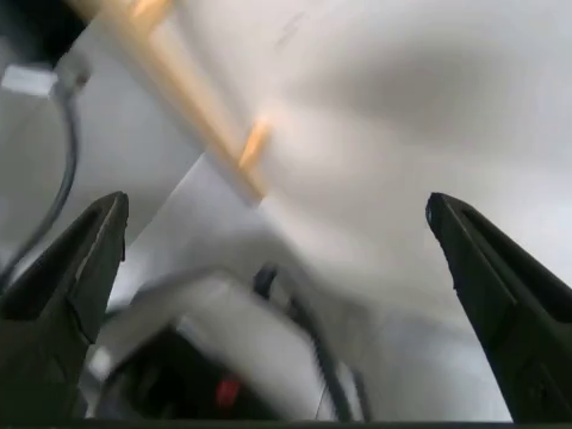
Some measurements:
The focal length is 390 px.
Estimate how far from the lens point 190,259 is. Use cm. The depth is 86.0 centimeters.
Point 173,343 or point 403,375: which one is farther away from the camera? It's point 403,375.
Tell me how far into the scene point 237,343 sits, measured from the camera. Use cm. About 53.7 centimeters.
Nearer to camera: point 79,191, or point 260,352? I'd say point 260,352.
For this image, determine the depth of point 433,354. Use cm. The depth is 66.7 centimeters.
